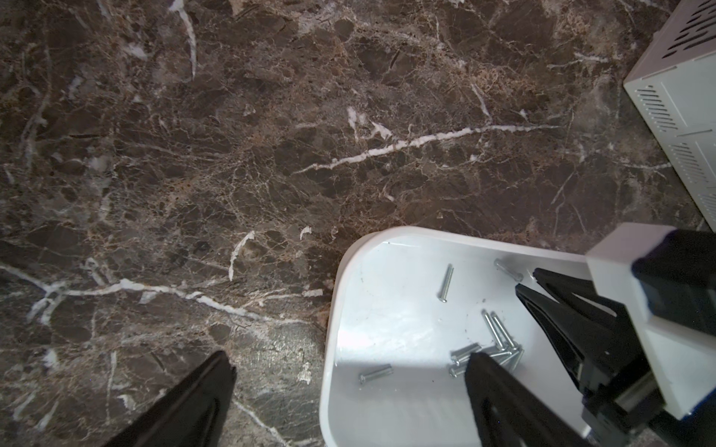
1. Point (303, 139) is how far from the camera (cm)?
20.9 cm
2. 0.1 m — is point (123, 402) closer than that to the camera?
No
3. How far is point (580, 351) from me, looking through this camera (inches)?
6.5 in
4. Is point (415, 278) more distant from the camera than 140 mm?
Yes
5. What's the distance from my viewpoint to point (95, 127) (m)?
0.178 m
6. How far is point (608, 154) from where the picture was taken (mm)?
283 mm
